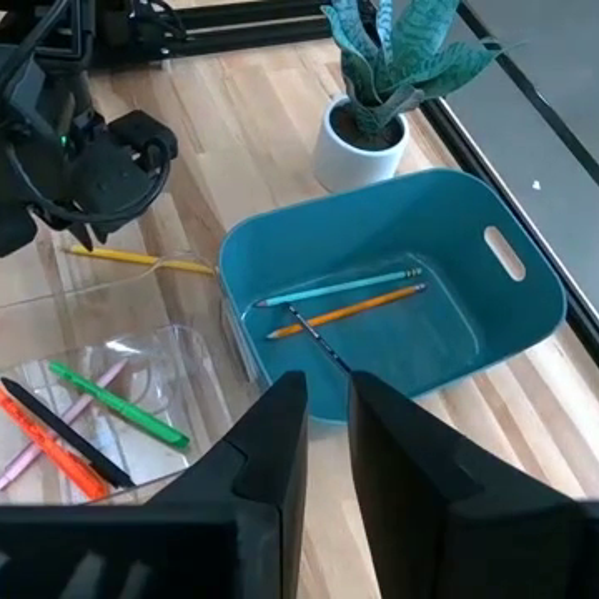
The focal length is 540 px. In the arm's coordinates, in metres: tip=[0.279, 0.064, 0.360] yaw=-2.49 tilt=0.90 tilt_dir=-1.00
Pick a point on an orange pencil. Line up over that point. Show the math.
Orange pencil: pixel (75, 468)
Spot straight below the gripper: (251, 563)
Offset right in the picture ≈ -0.148 m
Offset up in the picture ≈ 0.069 m
Picture right, in the arm's axes = (cos(yaw), sin(yaw)) = (cos(-2.49), sin(-2.49)) = (-0.795, -0.606)
Picture up, in the arm's axes = (-sin(yaw), cos(yaw)) = (0.606, -0.795)
Move = offset right × picture right + offset up × picture up = -0.148 × (-0.795, -0.606) + 0.069 × (0.606, -0.795) = (0.159, 0.035) m
New position = tip + move = (0.279, 0.064) + (0.159, 0.035) = (0.438, 0.099) m
Distance to move = √(0.159² + 0.035²) = 0.163 m
Lined up to begin with (within 0.02 m)? 0.163 ≥ 0.02, so no
